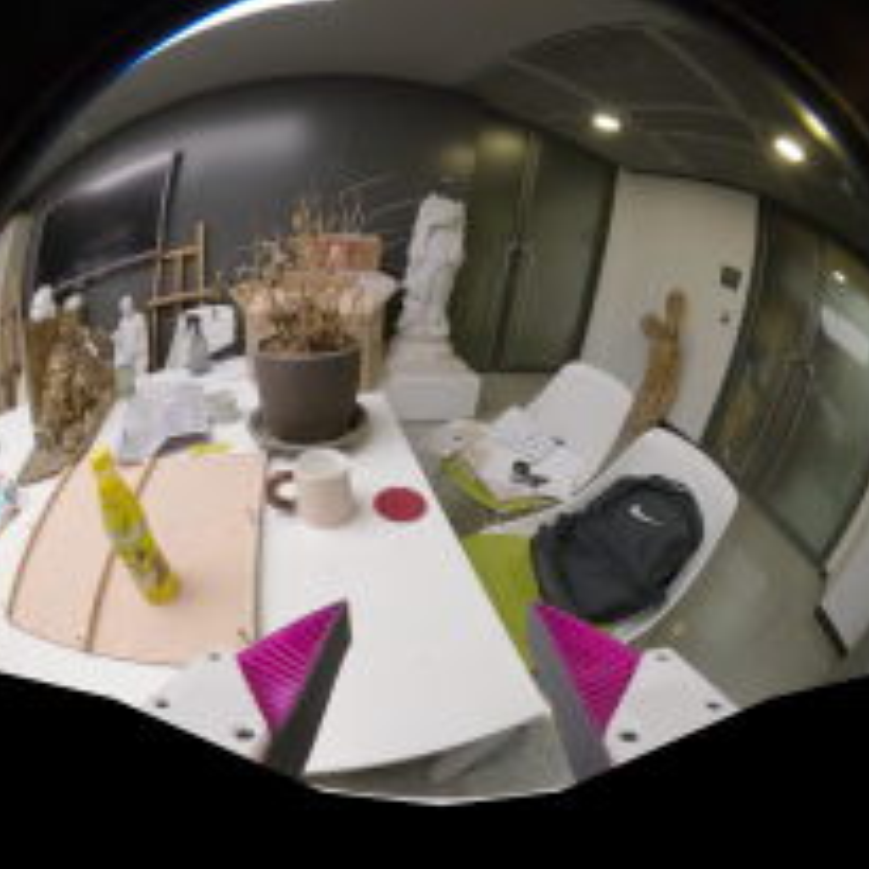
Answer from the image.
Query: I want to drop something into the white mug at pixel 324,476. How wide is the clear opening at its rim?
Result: 76 millimetres
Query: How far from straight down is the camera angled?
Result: 62 degrees
